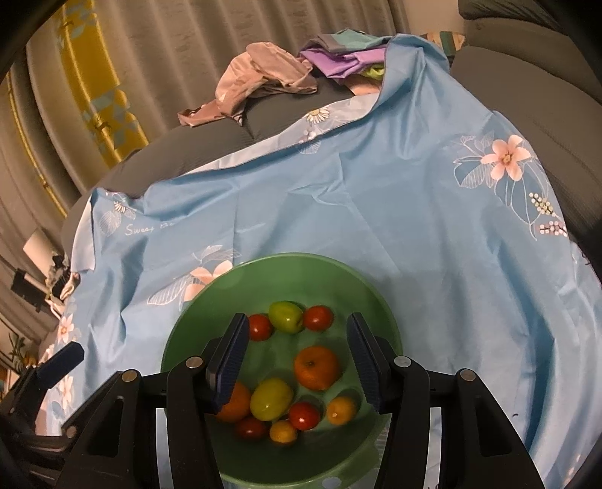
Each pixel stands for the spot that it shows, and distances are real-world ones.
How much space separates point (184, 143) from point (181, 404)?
610 millimetres

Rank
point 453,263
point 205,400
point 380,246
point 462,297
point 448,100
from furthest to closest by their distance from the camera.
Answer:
point 448,100
point 380,246
point 453,263
point 462,297
point 205,400

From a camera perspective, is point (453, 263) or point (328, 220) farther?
point (328, 220)

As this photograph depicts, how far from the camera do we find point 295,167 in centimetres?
49.2

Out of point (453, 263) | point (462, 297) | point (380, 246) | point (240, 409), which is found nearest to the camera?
point (240, 409)

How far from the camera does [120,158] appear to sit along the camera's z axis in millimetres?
728

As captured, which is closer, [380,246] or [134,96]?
[380,246]

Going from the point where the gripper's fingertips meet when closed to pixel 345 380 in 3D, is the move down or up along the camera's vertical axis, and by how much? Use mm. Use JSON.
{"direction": "down", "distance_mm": 78}

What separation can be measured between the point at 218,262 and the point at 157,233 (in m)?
0.310

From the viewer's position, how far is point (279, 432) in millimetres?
159

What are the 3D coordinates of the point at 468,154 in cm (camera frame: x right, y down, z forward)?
(33.9, -20.9, 34.3)

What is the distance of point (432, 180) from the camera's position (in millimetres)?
359

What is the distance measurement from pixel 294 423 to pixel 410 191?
38.9cm

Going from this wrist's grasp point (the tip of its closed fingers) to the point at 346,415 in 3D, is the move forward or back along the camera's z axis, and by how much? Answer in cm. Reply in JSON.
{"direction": "forward", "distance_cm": 2.7}

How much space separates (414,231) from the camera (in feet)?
1.000

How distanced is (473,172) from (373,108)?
23.4 centimetres

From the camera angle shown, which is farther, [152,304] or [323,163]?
[323,163]

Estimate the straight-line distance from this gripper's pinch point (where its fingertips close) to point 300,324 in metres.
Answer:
0.115

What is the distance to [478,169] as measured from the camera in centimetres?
32.3

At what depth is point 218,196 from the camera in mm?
534

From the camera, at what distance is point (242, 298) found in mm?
248

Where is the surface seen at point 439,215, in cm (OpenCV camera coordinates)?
(21.5, -6.5, 30.9)

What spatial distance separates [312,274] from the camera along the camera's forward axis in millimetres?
226

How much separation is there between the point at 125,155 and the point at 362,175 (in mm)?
998

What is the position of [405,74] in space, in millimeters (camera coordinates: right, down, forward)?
(222, -388, 338)

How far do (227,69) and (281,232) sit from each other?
19.93 inches

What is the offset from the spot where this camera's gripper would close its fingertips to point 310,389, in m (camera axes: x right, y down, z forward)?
(0.008, 0.083, 0.056)
